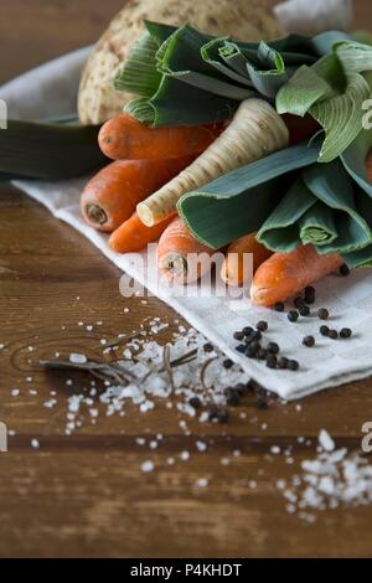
For the leek green leaf seen at column 242, row 196, the width is 39 millimeters.
The distance from the camera to the white parsnip root is 1005 millimeters.
From where the picture was taken, the leek green leaf seen at column 242, row 196 is about 976 millimeters away.
